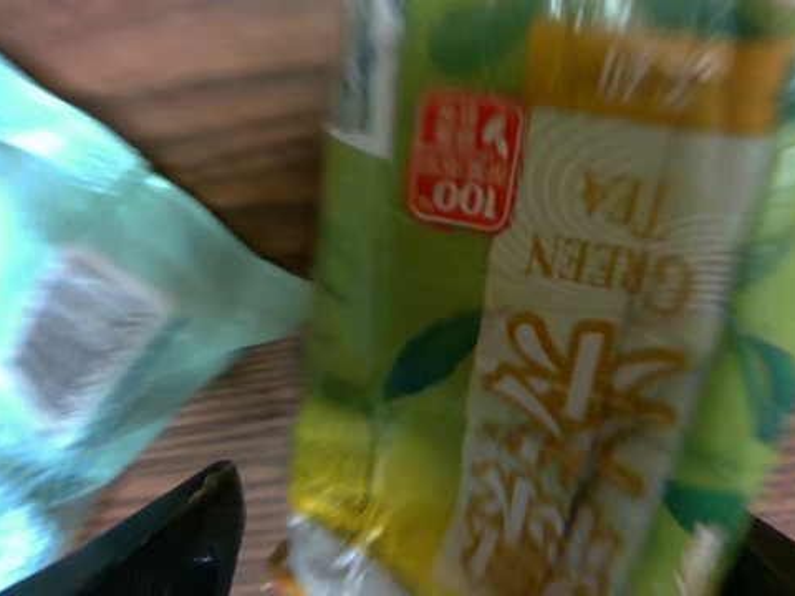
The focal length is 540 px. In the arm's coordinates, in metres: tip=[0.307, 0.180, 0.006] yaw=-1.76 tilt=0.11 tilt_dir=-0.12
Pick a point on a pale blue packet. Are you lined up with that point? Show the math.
Pale blue packet: pixel (98, 297)
Spot straight below the gripper: (439, 492)
Gap right in the picture ≈ -0.051 m
Gap up in the picture ≈ 0.037 m
Picture right, in the arm's axes = (cos(yaw), sin(yaw)) = (cos(-1.76), sin(-1.76)) = (-0.188, -0.982)
Picture up, in the arm's axes = (-sin(yaw), cos(yaw)) = (0.982, -0.188)
Move = gap right * picture right + gap up * picture up = -0.051 * (-0.188, -0.982) + 0.037 * (0.982, -0.188) = (0.046, 0.043) m
Goal = tip + move = (0.307, 0.180) + (0.046, 0.043) = (0.353, 0.223) m
Length of the move = sqrt(0.046^2 + 0.043^2) = 0.063 m
Lined up (within 0.02 m)? 0.063 >= 0.02, so no
